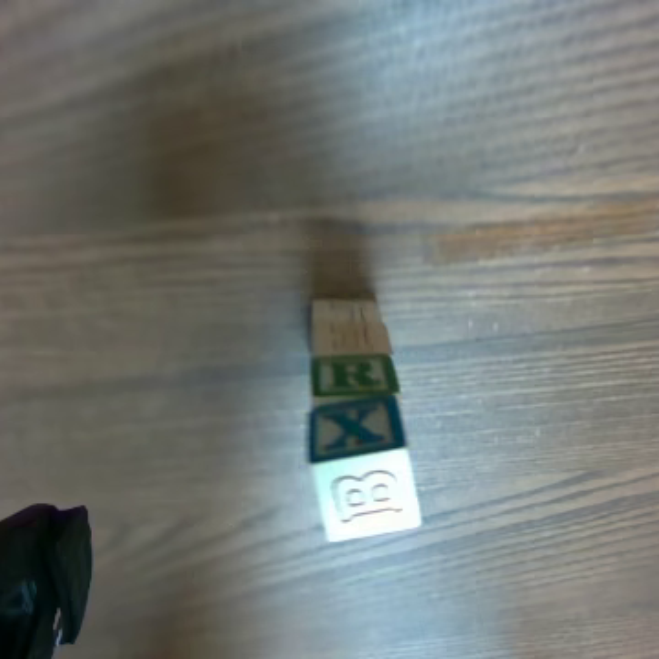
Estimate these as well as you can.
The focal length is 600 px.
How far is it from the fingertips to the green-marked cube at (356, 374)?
From the fingertips, the distance to the green-marked cube at (356, 374) comes to 0.116 meters.

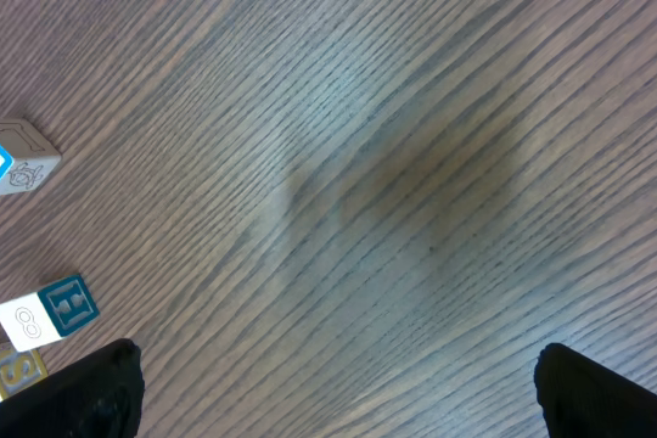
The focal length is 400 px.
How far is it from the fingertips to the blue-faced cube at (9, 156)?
From the fingertips, the distance to the blue-faced cube at (9, 156) comes to 0.217 meters.

